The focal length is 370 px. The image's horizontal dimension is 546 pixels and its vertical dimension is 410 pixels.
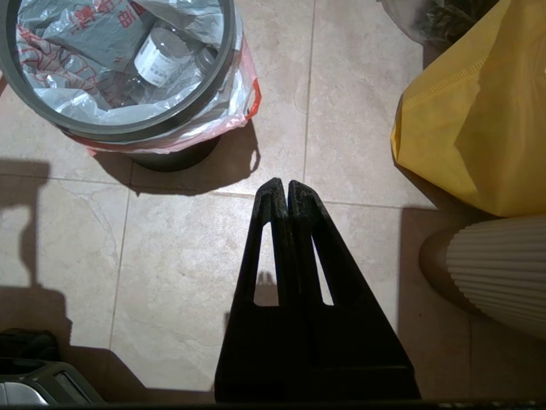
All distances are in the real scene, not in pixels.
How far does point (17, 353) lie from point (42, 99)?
1.142ft

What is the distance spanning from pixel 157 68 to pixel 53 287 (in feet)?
1.338

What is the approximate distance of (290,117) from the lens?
66.9 centimetres

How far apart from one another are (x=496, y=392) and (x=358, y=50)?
0.651m

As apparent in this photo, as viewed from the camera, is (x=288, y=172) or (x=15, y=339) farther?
(x=288, y=172)

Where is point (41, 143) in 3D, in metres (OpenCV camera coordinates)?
(-0.424, -0.112, 0.643)

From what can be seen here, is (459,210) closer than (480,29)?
No

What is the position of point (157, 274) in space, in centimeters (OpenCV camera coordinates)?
(-20.3, 12.1, 62.3)

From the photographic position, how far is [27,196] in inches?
24.57

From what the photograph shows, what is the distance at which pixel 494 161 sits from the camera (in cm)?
49.8

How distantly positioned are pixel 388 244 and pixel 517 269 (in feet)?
0.809

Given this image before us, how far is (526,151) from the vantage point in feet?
1.392

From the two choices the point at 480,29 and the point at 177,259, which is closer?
the point at 480,29

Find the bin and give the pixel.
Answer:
(174, 159)

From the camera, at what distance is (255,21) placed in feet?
2.218

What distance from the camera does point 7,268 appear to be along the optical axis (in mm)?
602

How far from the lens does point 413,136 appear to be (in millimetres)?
603

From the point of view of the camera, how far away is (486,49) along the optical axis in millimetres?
450
